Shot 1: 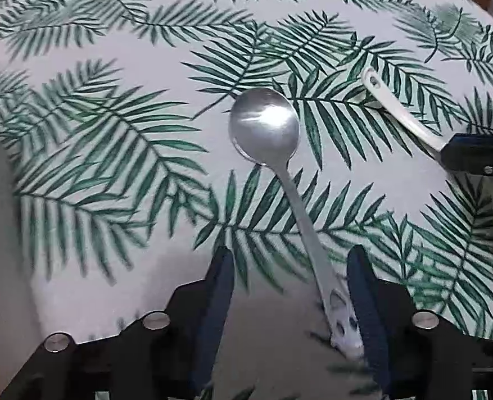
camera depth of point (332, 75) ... 25 centimeters
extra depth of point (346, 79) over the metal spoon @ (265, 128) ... 5 centimeters
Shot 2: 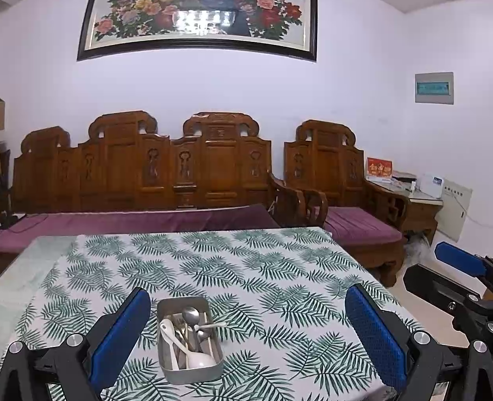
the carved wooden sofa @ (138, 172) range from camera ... 154 centimeters
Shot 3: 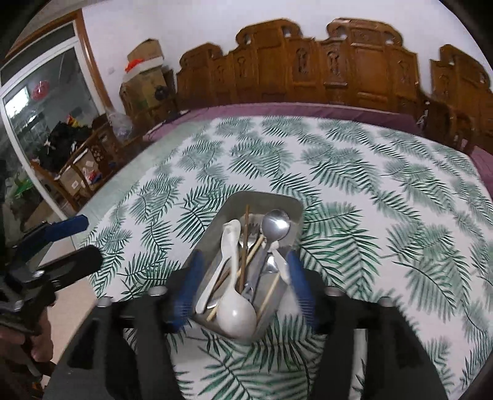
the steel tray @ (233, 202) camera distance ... 31 centimeters
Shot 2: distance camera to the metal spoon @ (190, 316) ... 51 centimeters
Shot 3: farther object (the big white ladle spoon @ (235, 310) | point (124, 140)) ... point (124, 140)
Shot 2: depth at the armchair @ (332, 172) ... 181 centimeters
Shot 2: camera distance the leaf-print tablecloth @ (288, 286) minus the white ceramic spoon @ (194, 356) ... 28 centimeters
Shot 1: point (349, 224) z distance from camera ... 19 centimeters
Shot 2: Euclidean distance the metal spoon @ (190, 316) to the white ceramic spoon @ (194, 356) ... 12 centimeters
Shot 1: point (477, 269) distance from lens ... 17 centimeters
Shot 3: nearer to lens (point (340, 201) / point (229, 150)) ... point (340, 201)
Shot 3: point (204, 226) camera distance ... 35 centimeters
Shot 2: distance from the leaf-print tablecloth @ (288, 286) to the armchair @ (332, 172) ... 134 centimeters
